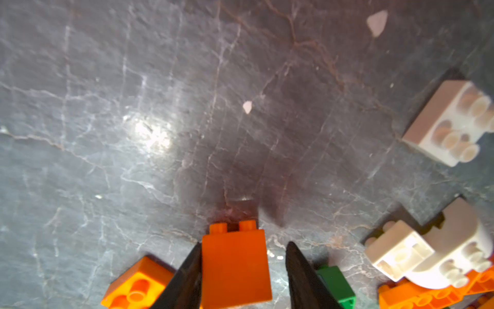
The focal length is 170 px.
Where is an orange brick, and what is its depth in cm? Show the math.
Pixel: (235, 269)
Edge pixels: (202, 267), (267, 260)
Size in pixels = √((267 − 202)² + (267 − 260)²) = 65 px
Physical size ≈ 3.2 cm
Depth = focal length × physical size ÷ size in pixels = 170 × 3.2 ÷ 65 = 8.4 cm
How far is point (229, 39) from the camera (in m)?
0.068
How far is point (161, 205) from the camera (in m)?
0.090
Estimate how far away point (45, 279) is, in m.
0.097
